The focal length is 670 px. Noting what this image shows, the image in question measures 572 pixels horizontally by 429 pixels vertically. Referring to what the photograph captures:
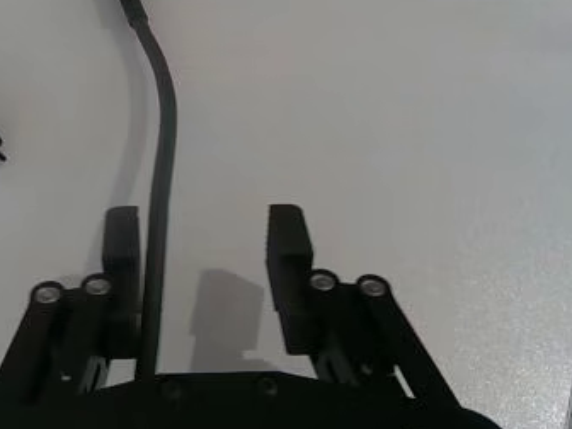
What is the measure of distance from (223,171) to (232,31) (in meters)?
0.056

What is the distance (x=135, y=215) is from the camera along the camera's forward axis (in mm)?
159

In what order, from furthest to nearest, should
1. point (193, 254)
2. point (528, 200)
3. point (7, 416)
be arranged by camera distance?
1. point (528, 200)
2. point (193, 254)
3. point (7, 416)

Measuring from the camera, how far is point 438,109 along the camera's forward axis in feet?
0.711

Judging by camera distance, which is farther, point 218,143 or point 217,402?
point 218,143

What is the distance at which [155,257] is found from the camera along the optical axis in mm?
173

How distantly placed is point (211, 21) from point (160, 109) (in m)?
0.043

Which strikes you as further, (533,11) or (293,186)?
(533,11)

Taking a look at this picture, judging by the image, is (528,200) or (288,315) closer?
(288,315)

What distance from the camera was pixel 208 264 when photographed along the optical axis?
18.0 cm

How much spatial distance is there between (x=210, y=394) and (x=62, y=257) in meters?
0.078

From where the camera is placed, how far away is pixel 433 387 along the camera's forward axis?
5.23 inches

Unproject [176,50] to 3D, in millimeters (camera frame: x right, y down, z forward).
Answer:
(-36, -54, 215)

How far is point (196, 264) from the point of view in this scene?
0.180 m

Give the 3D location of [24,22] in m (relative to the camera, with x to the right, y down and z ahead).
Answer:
(-0.088, -0.065, 0.214)

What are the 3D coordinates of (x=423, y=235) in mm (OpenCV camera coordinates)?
(37, 6, 194)

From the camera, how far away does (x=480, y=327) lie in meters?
0.184

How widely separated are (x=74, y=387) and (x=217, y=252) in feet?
0.212

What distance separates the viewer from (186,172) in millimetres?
193

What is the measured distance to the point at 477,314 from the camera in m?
0.185

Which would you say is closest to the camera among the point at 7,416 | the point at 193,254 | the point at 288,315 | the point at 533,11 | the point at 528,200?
the point at 7,416

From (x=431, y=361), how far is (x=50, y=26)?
16.0 centimetres

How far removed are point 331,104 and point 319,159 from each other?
0.021 m
